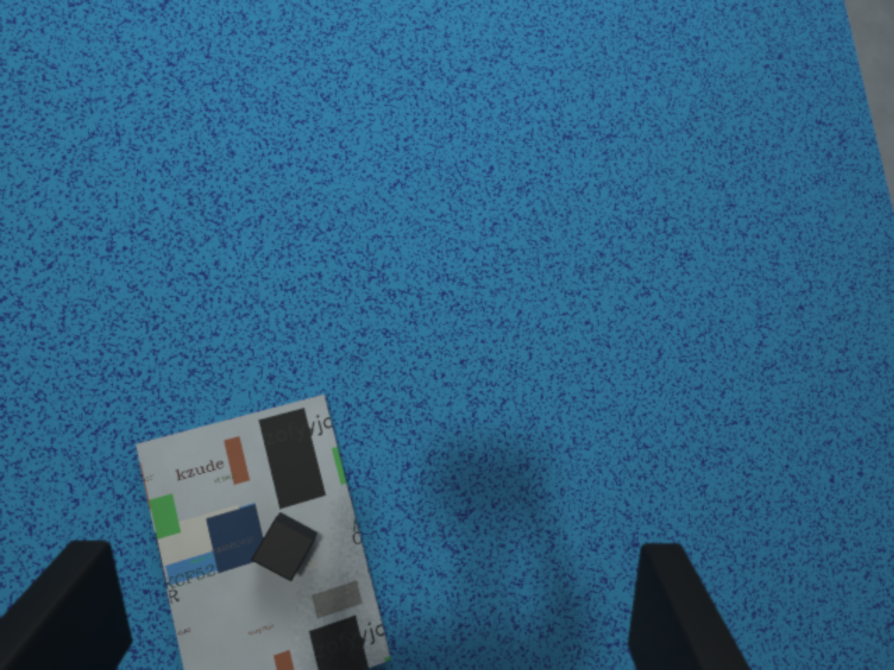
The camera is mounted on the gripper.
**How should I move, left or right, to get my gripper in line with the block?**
left

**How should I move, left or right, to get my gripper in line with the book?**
left

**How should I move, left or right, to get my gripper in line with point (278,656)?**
left

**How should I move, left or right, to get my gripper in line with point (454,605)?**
right

